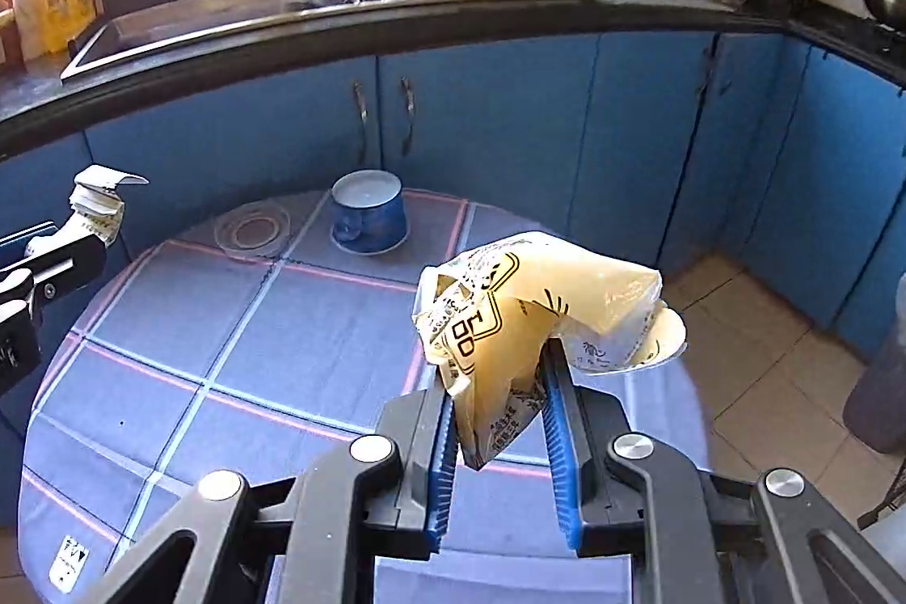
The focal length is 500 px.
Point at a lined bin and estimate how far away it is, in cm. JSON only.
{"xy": [902, 376], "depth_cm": 81.0}
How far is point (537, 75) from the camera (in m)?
0.732
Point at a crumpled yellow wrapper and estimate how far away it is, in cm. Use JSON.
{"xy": [516, 319], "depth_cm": 10.5}
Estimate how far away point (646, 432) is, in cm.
34.3
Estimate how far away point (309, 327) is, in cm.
40.3
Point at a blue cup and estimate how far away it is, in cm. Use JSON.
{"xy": [370, 207], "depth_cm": 46.4}
